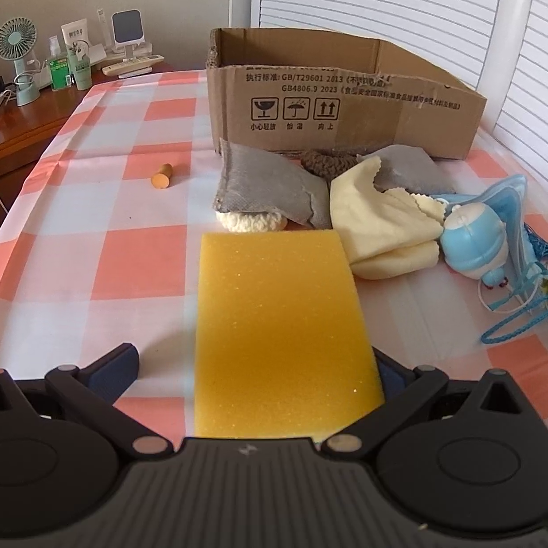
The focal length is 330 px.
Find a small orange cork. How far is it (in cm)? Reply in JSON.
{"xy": [161, 180], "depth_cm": 22.9}
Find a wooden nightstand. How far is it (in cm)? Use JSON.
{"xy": [13, 142], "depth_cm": 42.7}
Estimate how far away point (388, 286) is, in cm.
17.5
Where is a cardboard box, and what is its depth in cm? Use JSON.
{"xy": [286, 90], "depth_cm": 21.3}
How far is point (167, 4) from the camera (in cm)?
69.1
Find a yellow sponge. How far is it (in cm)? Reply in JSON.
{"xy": [284, 360], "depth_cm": 11.1}
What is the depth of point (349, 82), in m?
0.209
